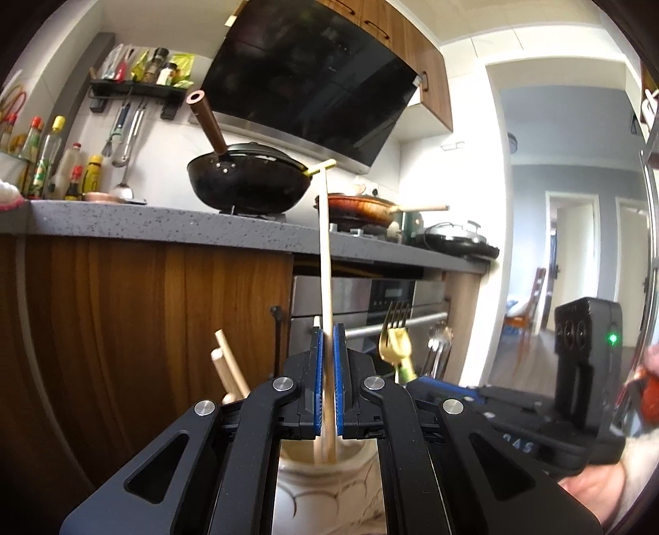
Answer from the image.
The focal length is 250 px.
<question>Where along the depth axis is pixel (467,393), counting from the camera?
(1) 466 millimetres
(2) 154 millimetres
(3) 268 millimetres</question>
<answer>2</answer>
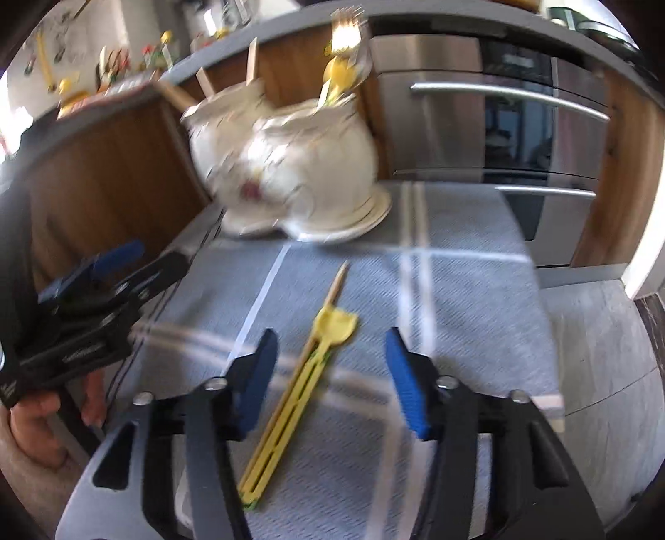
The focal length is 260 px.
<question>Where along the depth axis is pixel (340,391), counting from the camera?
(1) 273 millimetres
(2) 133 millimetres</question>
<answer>2</answer>
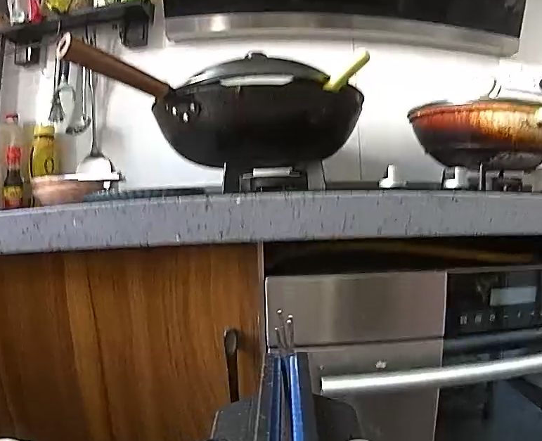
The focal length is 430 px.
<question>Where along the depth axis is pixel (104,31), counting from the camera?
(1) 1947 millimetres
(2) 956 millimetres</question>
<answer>2</answer>
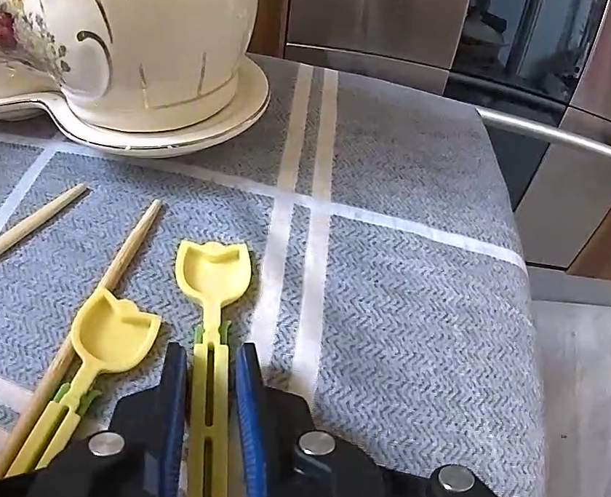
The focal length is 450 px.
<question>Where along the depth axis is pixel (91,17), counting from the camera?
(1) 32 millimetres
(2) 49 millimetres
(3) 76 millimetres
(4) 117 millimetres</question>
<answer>4</answer>
